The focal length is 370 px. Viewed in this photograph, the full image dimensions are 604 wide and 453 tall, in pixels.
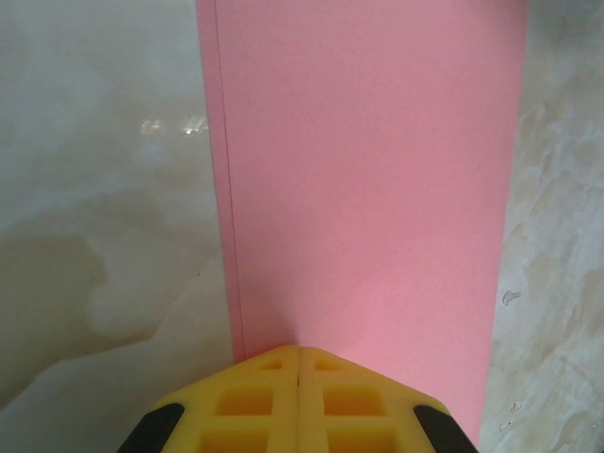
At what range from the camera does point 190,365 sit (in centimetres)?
7.8

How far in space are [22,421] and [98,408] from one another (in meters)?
0.012

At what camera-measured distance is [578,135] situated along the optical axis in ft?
0.477

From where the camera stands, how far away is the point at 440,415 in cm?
6.0

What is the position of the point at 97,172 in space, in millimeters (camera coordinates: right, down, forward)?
(-32, -9, 60)

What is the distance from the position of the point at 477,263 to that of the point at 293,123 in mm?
88

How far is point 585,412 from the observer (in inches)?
9.73

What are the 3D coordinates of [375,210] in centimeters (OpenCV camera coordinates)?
(2.0, -0.5, 9.6)

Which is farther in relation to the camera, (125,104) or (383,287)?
(383,287)

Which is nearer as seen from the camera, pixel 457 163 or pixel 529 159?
pixel 457 163

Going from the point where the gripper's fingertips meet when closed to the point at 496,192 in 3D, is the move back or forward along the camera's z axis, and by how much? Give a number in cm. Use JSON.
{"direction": "forward", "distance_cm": 3.0}

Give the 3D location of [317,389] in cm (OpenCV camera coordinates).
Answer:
(0.4, 3.0, 6.9)

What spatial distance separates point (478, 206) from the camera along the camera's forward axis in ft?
0.394

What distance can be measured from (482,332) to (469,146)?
0.076 meters

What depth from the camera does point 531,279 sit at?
0.155 m

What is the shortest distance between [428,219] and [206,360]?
0.072 metres

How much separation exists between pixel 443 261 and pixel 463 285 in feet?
0.057

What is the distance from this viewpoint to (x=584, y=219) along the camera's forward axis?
6.62 inches

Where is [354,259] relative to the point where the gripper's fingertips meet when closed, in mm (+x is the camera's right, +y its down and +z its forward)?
(14, -27, 2)

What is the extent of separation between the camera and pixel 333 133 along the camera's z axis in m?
0.083

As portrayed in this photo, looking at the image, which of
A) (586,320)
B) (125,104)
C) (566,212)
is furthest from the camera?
(586,320)

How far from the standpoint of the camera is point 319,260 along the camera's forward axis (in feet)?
0.295

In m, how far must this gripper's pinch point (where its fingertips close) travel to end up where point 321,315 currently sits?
0.014

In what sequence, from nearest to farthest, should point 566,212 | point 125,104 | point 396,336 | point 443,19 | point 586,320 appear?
1. point 125,104
2. point 443,19
3. point 396,336
4. point 566,212
5. point 586,320

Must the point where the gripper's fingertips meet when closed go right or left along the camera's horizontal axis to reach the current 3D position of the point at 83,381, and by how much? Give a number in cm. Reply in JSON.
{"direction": "left", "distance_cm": 4.0}

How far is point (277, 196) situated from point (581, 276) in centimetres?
18.4

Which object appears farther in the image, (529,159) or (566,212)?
(566,212)
